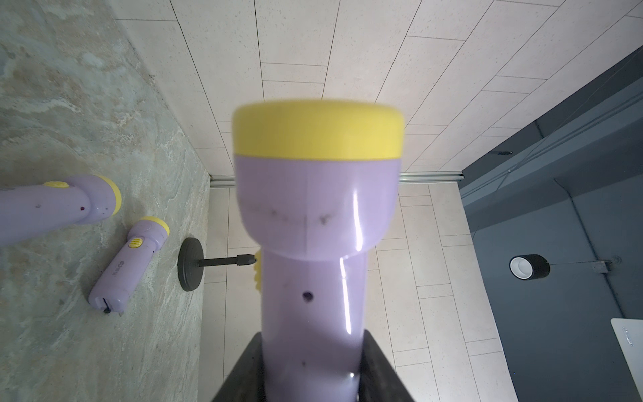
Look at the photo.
**Question:** How far does the flashlight at (313, 243) sit from pixel (115, 146), in centimeters? Digits only.
**Answer:** 36.2

**Question:** What's the depth to the flashlight at (313, 243), in centimeters? Digits only.
**Answer:** 6.1

**Question:** distance from camera to pixel (488, 323), in centimeters? Digits only.
**Answer:** 76.4

**Question:** How much distance separates the camera from pixel (115, 146), in centimeters? Digits only.
**Answer:** 29.7

**Question:** Pixel (97, 216) or pixel (423, 79): which one is nearer the camera?
**Answer:** pixel (97, 216)

**Question:** How far is pixel (531, 270) from where the picture was taken, in centimeters? Digits only.
**Answer:** 164.2

**Question:** At what distance from the camera does pixel (169, 366) appear, in centimeters? Digits only.
**Answer:** 41.0

